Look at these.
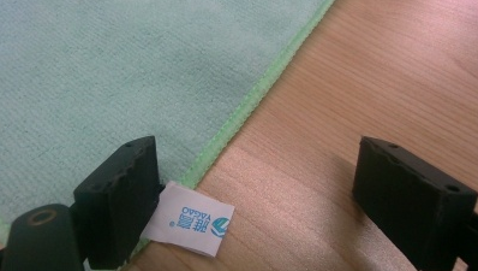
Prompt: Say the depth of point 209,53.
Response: Roughly 5.2 in from the viewpoint.

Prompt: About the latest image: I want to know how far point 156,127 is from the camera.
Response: About 4.5 in.

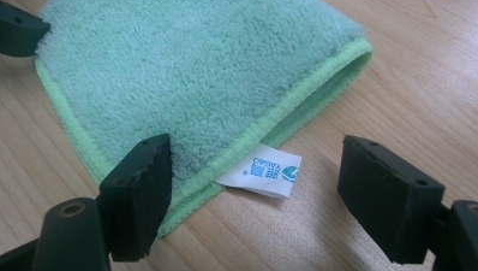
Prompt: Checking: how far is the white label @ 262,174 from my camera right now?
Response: Roughly 4.1 in from the viewpoint.

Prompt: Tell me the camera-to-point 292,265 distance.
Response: 3.7 in.

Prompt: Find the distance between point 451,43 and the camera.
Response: Somewhere near 5.6 in.

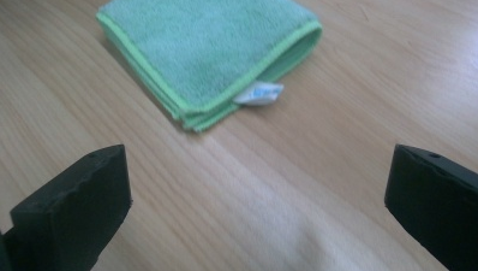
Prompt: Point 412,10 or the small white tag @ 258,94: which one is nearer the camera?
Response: The small white tag @ 258,94 sits closer.

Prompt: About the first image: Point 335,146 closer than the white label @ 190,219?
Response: No.

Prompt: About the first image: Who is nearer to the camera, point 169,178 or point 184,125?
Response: Point 169,178, by the look of it.

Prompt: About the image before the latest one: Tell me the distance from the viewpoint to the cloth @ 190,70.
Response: Depth: 4.5 in.

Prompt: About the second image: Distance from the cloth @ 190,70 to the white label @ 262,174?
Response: About 2.1 in apart.

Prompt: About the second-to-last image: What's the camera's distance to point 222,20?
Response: It's roughly 4.0 in from the lens.

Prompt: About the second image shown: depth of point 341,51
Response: Around 4.0 in.

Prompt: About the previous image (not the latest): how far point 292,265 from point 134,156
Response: They're about 2.7 in apart.

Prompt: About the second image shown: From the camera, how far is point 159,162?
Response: It's roughly 3.1 in from the lens.

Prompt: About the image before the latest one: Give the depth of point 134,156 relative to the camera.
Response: The depth is 2.9 in.

